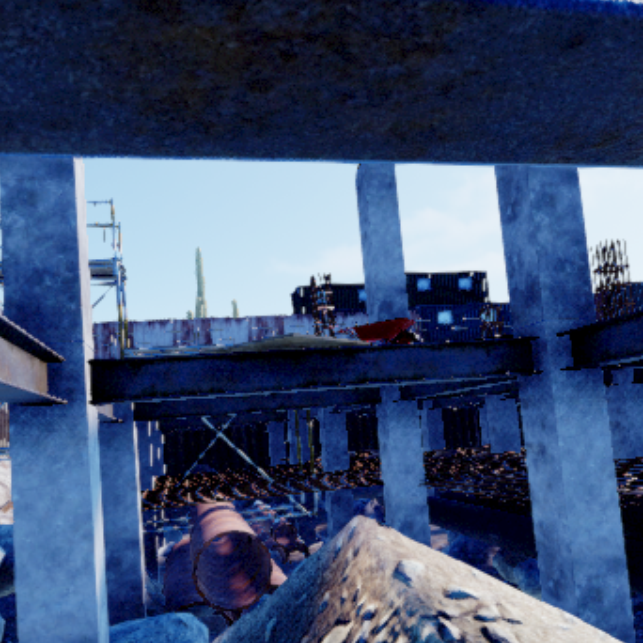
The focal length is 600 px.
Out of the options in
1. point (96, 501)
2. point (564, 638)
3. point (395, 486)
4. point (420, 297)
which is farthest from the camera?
point (420, 297)

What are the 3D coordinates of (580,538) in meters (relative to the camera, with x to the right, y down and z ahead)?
(2.55, 2.16, 5.77)

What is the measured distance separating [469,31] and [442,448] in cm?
2177

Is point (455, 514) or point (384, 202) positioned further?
point (455, 514)

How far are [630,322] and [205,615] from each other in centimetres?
1030

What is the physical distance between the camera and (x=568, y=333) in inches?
238

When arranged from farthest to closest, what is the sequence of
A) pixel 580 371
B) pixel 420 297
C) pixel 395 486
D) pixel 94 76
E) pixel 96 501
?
1. pixel 420 297
2. pixel 395 486
3. pixel 580 371
4. pixel 96 501
5. pixel 94 76

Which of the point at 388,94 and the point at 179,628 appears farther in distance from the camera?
the point at 179,628

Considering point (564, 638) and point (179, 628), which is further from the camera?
point (179, 628)

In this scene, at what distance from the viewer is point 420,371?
602cm

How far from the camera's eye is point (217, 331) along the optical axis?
107ft

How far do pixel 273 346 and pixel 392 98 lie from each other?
467cm

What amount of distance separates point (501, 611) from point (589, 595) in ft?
14.0

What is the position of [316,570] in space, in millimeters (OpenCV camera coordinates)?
(-23, 1229, 2840)

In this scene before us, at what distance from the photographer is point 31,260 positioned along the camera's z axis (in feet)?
16.8

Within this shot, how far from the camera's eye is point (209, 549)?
1428 centimetres

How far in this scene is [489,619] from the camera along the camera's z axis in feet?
7.05

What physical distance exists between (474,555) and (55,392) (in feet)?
39.0

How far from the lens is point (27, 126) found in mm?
732

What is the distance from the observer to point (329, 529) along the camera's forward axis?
1535 centimetres

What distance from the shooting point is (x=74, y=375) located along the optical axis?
16.5 feet

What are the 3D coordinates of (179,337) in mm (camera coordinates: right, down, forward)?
(-7555, 991, 32016)

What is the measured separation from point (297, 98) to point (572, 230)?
631 centimetres
